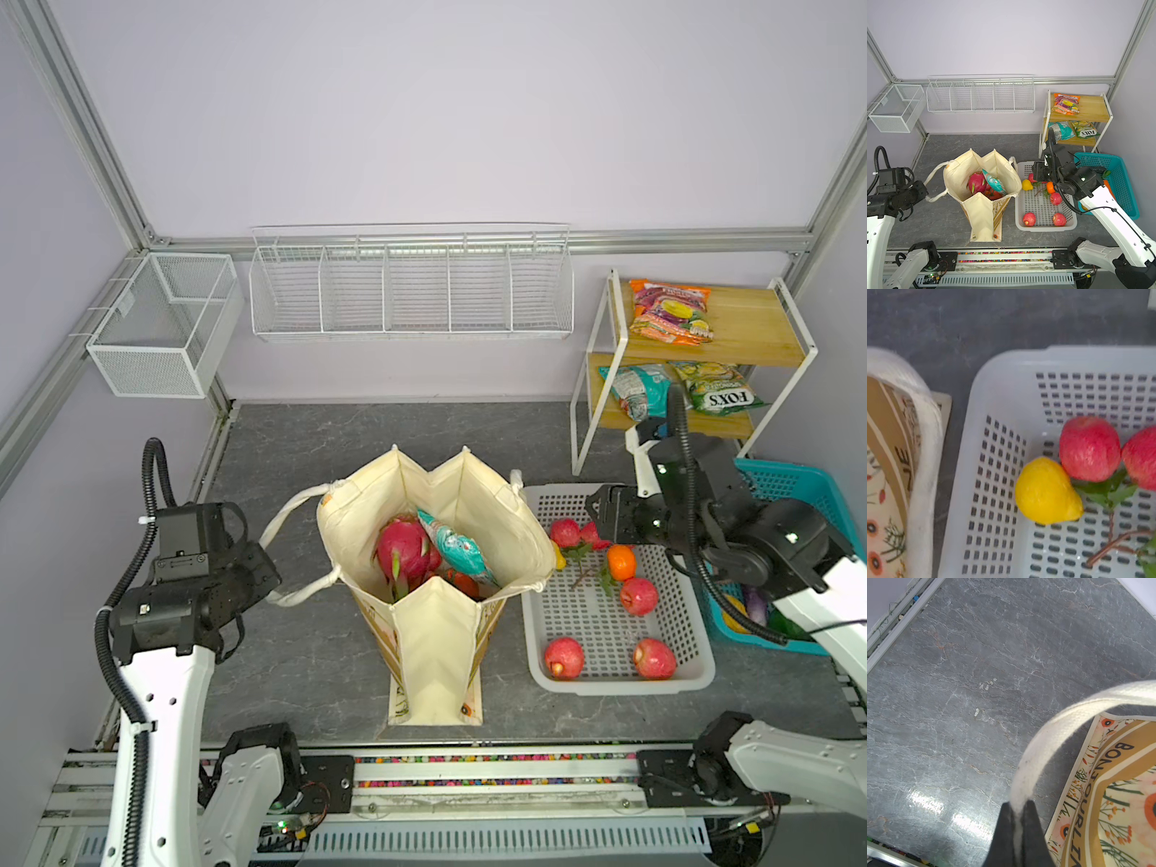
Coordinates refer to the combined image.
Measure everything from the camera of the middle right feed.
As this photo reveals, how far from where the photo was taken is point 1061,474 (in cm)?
34.4

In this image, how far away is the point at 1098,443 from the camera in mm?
324

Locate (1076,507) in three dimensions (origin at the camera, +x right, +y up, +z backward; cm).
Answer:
(5.8, -6.2, -34.7)

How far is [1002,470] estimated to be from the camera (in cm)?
35.0

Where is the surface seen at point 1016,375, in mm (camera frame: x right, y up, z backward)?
(4, 47, -328)

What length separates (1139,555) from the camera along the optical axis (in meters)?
0.338

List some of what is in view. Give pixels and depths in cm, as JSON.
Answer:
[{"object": "yellow fruit", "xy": [1046, 491], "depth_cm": 33.3}, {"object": "white basket", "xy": [1130, 359], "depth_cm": 29.6}]

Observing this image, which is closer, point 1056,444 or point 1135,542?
point 1135,542

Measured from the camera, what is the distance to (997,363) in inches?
12.70

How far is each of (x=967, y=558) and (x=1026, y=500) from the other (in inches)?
2.77

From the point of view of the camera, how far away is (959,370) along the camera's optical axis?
0.453 meters

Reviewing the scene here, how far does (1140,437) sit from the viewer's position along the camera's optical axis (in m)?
0.330

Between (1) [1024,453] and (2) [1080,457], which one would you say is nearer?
(2) [1080,457]

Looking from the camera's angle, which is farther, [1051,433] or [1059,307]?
[1059,307]

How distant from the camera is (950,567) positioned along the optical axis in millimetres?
290

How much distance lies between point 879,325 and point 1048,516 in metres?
0.333

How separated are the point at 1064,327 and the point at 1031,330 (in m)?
0.038

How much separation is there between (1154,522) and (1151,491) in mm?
26
